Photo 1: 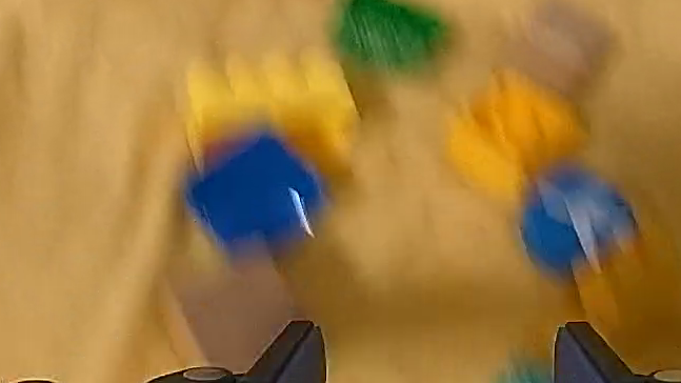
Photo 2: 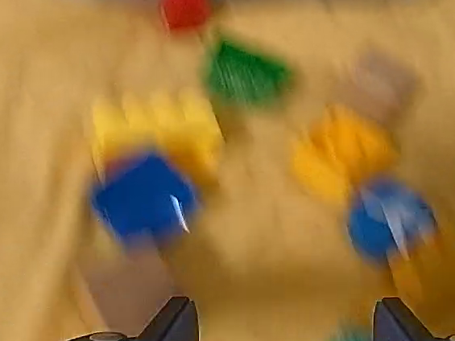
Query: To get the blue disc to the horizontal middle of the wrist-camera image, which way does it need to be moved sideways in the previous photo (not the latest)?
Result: Left
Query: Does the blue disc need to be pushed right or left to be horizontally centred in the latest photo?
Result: Left
